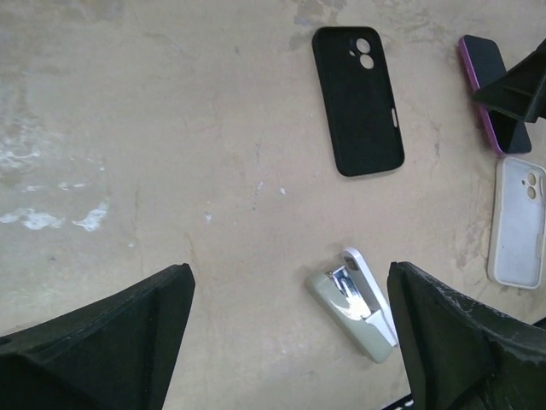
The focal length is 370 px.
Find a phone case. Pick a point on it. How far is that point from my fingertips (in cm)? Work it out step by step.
Where the fingertips would meet: at (291, 270), depth ≈ 14.8 cm
Phone case: at (354, 84), depth ≈ 37.2 cm
Ahead = object depth - fingertip depth = 37.2 - 14.8 = 22.4 cm
Right of the fingertips ≈ 5.2 cm
Down from the fingertips ≈ -15.0 cm
Straight-line distance = √(ahead² + right² + down²) = √(22.4² + 5.2² + (-15.0)²) = 27.5 cm
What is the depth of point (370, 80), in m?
0.380
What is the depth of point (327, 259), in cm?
34.9
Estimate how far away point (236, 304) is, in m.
0.315
